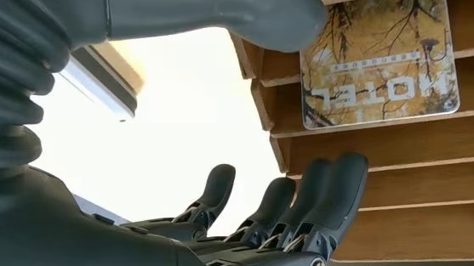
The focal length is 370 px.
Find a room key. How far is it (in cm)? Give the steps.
Pixel: (379, 58)
Edge pixels: (301, 66), (452, 47)
Apparent size = sqrt((452 - 301)^2 + (66 - 47)^2) = 152 px
Real size: about 5.3 cm
Depth = focal length * real size / apparent size = 370 * 5.3 / 152 = 12.9 cm
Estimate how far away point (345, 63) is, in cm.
13.5
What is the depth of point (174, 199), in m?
0.514
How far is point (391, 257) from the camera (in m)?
0.193
